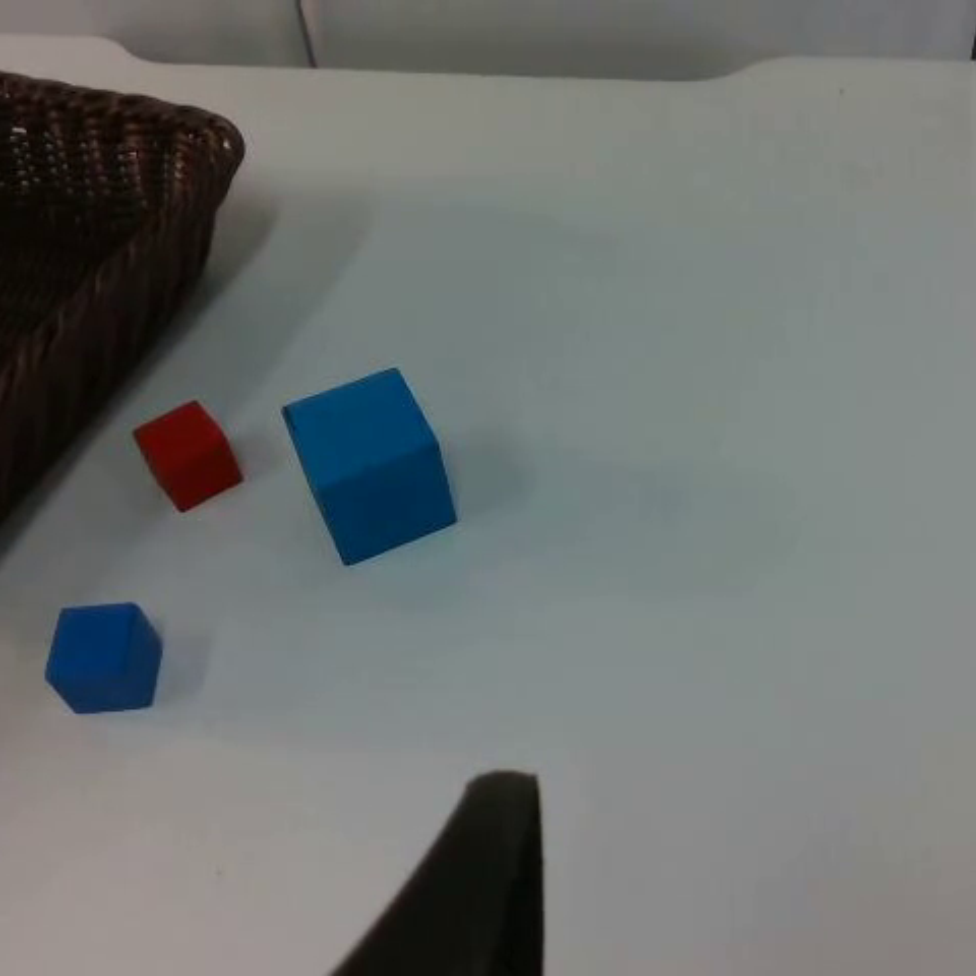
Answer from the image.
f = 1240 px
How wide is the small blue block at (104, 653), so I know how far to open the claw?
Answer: In reality, the small blue block at (104, 653) is 3.9 centimetres wide.
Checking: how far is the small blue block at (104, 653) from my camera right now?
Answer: In this image, the depth of the small blue block at (104, 653) is roughly 44.2 centimetres.
